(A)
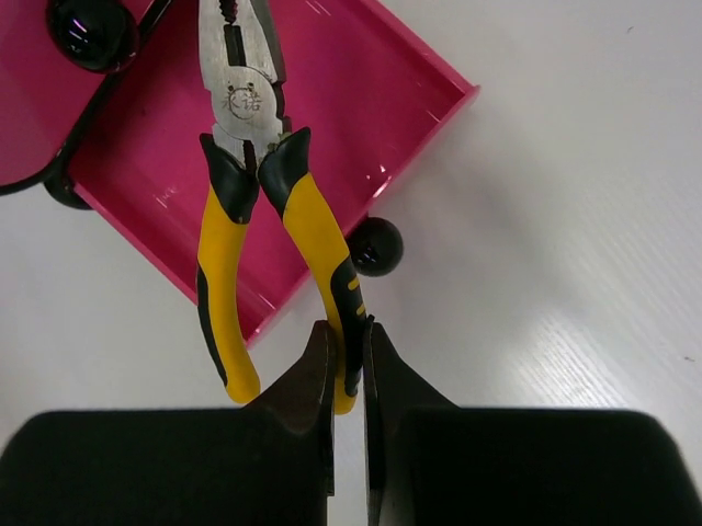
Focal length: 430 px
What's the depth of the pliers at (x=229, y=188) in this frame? 12.3 centimeters
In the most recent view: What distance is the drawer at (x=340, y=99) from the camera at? 23.8 centimeters
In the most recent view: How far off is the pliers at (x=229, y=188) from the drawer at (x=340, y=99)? 13.7 centimeters
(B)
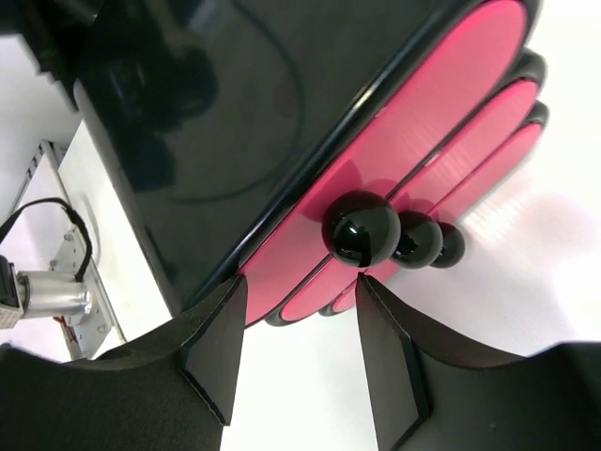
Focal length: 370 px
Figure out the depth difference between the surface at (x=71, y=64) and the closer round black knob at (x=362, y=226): 10.6 centimeters
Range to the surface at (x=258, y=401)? 34.7 centimeters
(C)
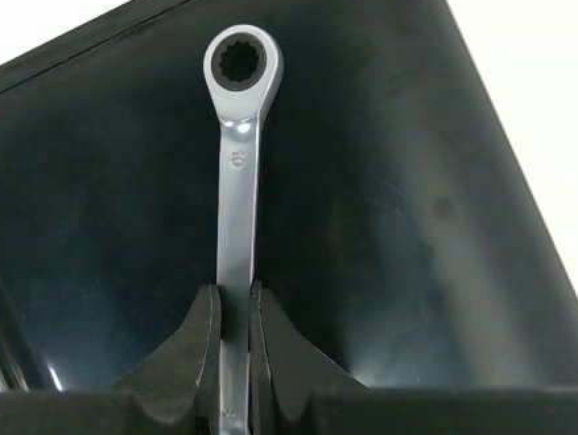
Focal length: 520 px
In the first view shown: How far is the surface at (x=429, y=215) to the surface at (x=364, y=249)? 8.2 centimeters
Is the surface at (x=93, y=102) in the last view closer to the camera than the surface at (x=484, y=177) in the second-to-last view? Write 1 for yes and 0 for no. 1
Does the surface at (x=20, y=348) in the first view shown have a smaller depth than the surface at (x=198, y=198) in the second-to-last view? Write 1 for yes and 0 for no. 0
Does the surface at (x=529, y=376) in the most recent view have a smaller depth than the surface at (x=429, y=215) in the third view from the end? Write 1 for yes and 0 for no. 1
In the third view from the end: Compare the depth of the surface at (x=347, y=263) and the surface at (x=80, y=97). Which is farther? The surface at (x=80, y=97)
